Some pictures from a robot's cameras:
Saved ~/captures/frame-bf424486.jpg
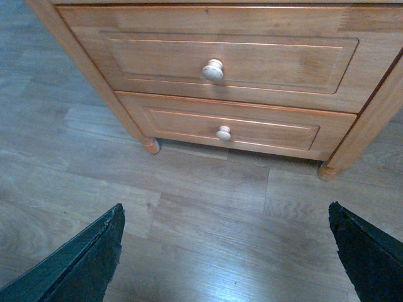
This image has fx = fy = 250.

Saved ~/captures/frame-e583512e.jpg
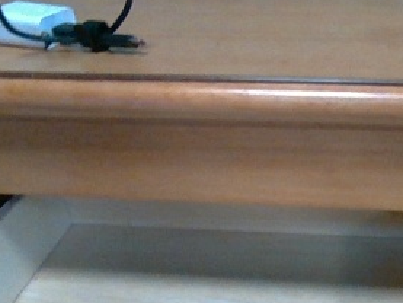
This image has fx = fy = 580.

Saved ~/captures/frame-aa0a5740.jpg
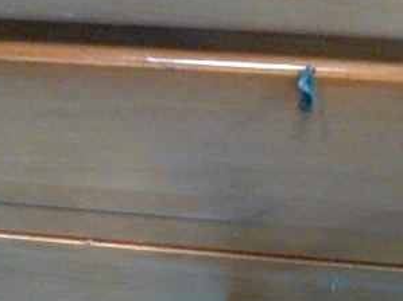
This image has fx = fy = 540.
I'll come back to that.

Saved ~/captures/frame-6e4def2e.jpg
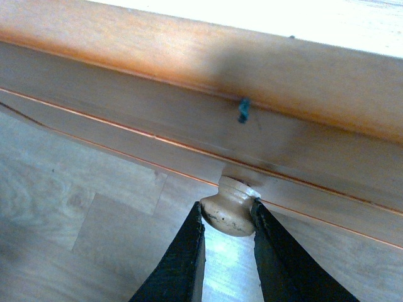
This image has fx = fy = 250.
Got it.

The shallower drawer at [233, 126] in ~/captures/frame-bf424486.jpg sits forty-two centimetres from the camera.
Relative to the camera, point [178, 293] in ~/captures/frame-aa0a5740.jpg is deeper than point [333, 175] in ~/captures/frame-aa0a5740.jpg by three centimetres.
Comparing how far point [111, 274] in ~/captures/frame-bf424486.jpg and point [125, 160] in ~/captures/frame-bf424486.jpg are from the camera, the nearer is point [111, 274] in ~/captures/frame-bf424486.jpg.
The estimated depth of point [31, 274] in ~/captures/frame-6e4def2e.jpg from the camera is forty-three centimetres.
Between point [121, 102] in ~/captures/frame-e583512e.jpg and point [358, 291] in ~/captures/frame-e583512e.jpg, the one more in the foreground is point [121, 102] in ~/captures/frame-e583512e.jpg.
